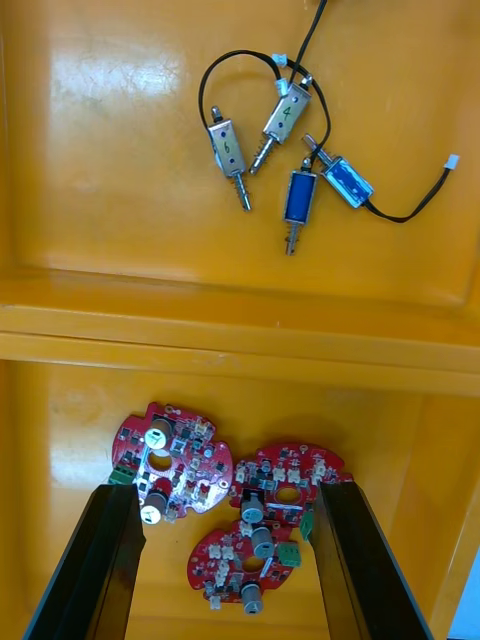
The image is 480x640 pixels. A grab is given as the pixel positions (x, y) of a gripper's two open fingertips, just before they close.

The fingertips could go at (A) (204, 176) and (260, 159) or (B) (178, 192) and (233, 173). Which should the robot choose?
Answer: A

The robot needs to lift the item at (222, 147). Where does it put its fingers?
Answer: [[205, 180], [262, 157]]

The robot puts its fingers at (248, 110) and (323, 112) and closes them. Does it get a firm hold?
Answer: Yes

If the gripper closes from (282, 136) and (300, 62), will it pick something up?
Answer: No

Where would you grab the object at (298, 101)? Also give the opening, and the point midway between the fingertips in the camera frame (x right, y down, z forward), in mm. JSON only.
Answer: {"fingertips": [[246, 112], [321, 126]], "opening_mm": 45, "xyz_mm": [32, -112, 230]}

